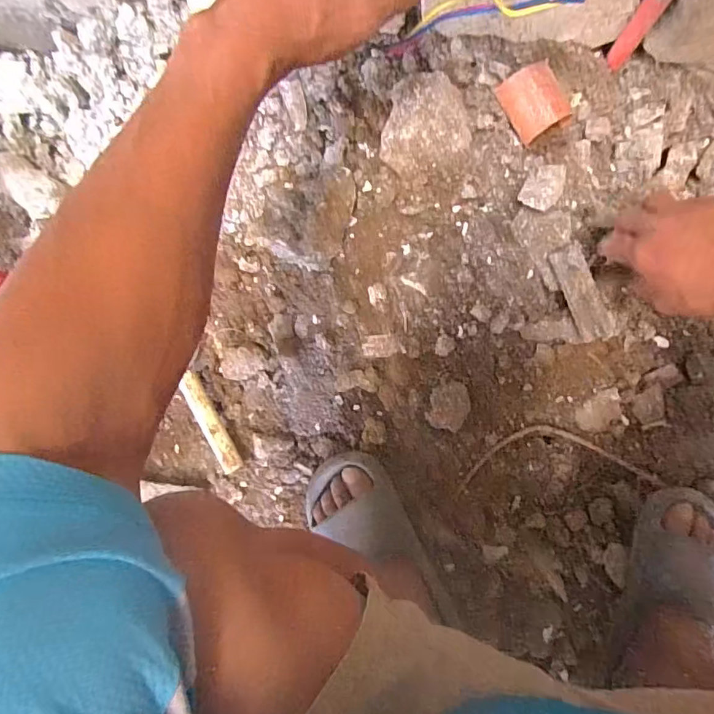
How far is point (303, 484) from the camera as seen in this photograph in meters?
0.649

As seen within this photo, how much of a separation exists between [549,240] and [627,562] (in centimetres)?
41.0

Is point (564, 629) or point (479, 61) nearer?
point (479, 61)

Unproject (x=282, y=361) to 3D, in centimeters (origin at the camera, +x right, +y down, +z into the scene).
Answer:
(-9.7, 0.7, 63.6)

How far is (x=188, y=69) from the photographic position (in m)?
0.280

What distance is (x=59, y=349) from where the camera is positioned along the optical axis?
0.680 ft

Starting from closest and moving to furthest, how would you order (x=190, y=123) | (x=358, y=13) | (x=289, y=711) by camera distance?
(x=289, y=711) → (x=190, y=123) → (x=358, y=13)

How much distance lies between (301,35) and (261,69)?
0.033 m

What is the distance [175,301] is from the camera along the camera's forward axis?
249 millimetres

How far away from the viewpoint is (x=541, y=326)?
0.577 metres

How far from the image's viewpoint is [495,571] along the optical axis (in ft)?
2.049

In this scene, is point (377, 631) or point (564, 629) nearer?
point (377, 631)

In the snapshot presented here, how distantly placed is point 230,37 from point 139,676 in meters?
0.308

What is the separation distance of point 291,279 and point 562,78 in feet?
1.268

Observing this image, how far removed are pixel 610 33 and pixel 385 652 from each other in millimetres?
596

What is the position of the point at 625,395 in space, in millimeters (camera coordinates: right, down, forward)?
(344, 50, 617)

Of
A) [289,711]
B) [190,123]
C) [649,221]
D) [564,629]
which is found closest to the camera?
[289,711]

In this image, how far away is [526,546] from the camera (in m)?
0.631

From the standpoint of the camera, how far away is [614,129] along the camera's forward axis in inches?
22.36

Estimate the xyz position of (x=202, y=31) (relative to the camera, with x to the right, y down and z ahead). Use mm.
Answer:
(-87, -184, 286)

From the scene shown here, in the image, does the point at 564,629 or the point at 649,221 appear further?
the point at 564,629

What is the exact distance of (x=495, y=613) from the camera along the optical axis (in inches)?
24.24

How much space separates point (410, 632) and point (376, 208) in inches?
18.43
